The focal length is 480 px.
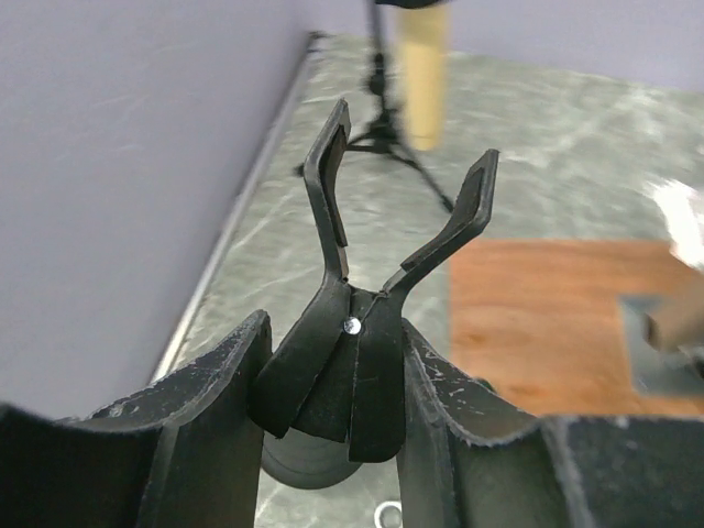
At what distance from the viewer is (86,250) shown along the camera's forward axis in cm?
41.3

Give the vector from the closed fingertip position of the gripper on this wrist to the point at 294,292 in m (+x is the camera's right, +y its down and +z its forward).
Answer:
(-0.060, 0.013, 0.388)

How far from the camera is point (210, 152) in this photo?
0.557 meters

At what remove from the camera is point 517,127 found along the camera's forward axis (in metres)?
0.594

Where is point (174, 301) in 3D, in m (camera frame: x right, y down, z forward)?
(-0.210, 0.045, 0.563)

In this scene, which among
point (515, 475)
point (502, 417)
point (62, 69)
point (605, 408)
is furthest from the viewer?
point (605, 408)

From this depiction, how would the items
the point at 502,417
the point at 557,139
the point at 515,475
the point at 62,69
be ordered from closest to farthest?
the point at 515,475 < the point at 502,417 < the point at 62,69 < the point at 557,139

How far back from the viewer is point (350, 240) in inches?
21.85

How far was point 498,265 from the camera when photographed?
20.10 inches

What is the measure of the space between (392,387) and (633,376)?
435 mm

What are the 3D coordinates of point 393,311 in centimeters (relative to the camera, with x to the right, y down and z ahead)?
(1.0, 1.1, 11.0)

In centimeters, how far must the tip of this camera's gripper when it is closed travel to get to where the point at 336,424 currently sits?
4.4

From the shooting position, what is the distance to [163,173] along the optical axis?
0.484m

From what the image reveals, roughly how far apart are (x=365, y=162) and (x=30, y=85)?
361 millimetres

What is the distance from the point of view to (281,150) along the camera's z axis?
61.8cm

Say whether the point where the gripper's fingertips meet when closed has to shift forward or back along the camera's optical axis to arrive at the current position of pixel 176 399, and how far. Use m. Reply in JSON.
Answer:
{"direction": "back", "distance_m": 0.069}

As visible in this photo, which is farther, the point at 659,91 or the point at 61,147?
the point at 659,91

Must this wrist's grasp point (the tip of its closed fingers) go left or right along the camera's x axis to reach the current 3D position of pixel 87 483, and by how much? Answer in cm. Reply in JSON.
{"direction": "left", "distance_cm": 2.0}

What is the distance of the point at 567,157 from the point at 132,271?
50.8cm

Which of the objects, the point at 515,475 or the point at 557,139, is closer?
the point at 515,475

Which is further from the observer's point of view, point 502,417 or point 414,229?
point 414,229

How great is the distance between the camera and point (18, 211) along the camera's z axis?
343 millimetres

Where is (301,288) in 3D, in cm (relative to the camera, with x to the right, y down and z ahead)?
(-5.6, 2.8, 53.8)

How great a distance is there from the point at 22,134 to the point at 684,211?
418 mm

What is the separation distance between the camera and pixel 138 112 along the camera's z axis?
429 mm

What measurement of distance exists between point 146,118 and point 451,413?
1.474 ft

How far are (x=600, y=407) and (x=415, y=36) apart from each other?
368 millimetres
